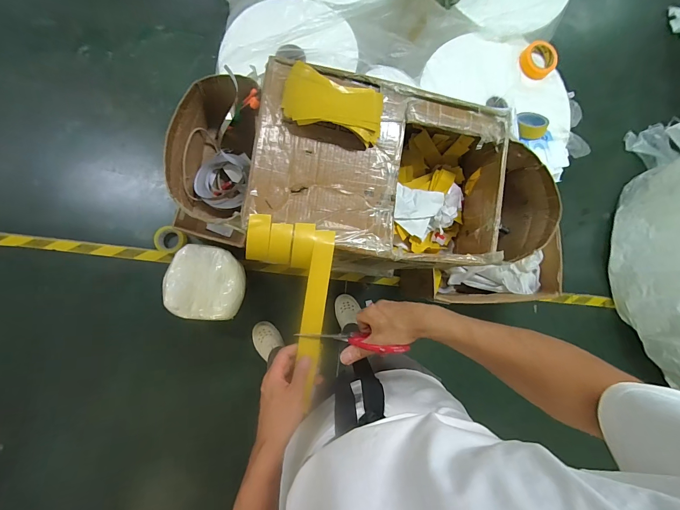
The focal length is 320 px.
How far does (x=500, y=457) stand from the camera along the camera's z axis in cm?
27.2

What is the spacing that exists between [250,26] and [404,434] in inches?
41.23

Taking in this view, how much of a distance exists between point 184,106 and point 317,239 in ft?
1.083

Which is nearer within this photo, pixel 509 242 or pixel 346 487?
pixel 346 487

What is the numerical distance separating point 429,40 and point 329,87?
75.1 cm

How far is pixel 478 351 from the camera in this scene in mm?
418

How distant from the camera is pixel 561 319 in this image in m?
1.515

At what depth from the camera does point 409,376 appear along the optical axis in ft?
1.899

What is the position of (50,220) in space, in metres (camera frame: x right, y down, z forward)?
(-1.132, -0.133, 1.260)

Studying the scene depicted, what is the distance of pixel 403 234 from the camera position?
2.254 feet

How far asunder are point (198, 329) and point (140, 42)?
1.250m

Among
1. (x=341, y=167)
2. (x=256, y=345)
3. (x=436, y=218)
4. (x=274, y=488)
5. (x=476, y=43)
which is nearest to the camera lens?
(x=274, y=488)

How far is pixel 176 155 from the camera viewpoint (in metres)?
0.580

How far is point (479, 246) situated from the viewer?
2.126 ft

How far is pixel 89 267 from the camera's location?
53.71 inches

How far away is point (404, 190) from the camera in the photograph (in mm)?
686

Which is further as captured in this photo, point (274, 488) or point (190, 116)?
point (190, 116)

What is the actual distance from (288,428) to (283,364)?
93 mm

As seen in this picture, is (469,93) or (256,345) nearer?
(469,93)

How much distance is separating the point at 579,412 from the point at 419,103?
521 mm

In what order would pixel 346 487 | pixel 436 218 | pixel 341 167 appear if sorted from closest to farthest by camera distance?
1. pixel 346 487
2. pixel 341 167
3. pixel 436 218

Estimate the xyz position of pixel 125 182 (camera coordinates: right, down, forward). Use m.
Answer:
(-0.878, -0.299, 1.321)

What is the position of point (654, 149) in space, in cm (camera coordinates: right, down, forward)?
(149.2, -50.1, 153.0)
